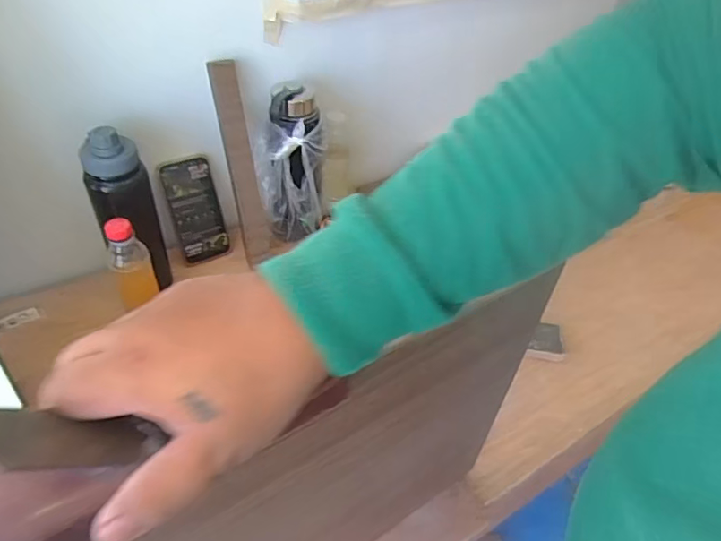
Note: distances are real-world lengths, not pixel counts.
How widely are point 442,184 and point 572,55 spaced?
9.3cm

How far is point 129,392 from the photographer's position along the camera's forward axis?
8.68 inches

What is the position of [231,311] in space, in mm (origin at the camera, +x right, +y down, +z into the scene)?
(-58, 18, 240)

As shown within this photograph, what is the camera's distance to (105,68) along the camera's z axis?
81.3 cm

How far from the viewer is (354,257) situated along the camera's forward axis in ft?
0.78

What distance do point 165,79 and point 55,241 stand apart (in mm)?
333

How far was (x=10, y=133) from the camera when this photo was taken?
32.21 inches

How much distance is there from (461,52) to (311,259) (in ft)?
2.77

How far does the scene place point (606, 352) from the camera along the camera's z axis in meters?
0.79

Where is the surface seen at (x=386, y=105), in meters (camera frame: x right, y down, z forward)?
(0.048, -0.308, 0.986)

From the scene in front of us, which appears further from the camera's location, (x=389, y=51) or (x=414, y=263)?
(x=389, y=51)

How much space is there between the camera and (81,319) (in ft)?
2.58

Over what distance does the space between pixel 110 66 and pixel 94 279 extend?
0.33 m

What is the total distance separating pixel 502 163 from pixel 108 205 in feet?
1.98

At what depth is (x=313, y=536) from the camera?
45.3 centimetres

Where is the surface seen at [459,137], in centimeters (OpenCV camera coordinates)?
(5.0, -6.6, 26.4)

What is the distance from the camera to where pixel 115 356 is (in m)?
0.22

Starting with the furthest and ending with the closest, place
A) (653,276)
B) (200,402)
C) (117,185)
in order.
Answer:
(653,276)
(117,185)
(200,402)

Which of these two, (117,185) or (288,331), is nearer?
(288,331)

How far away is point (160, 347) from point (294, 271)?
0.217ft

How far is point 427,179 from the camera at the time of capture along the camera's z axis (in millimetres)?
255

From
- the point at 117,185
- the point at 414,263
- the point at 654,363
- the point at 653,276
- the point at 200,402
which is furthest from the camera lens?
the point at 653,276
